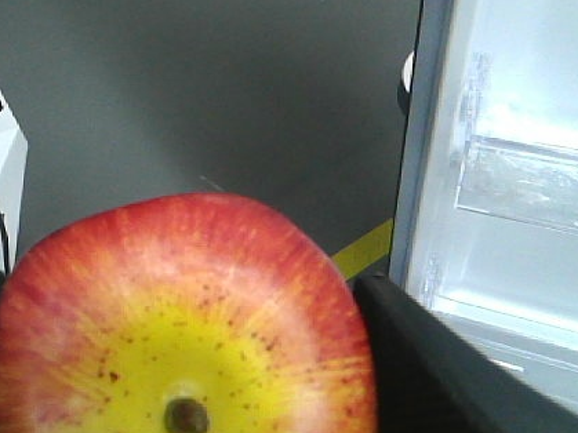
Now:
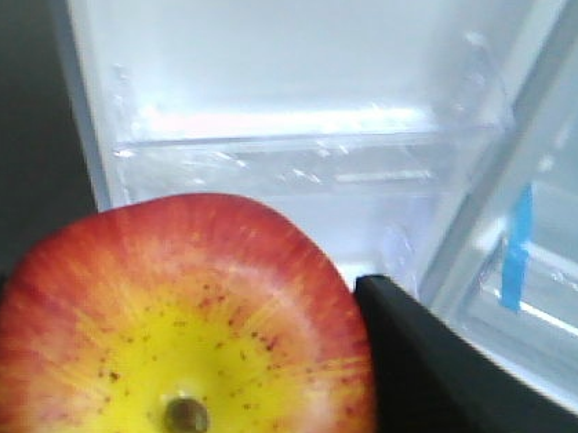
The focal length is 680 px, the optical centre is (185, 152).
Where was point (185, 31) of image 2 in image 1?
[573, 31]
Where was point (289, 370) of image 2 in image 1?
moved
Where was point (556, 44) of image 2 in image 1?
out of view
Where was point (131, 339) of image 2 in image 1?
moved
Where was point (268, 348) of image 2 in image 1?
moved
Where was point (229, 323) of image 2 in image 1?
moved
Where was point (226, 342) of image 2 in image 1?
moved
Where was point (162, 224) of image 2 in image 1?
moved
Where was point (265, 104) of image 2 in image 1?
out of view
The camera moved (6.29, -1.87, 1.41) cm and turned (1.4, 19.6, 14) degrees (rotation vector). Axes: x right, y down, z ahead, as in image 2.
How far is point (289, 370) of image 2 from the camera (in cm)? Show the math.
In image 1: it moved, so can't triangulate
Estimated depth ≈ 8.9 cm
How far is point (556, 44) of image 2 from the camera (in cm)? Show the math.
In image 1: out of view, so can't triangulate
Estimated depth ≈ 50.5 cm
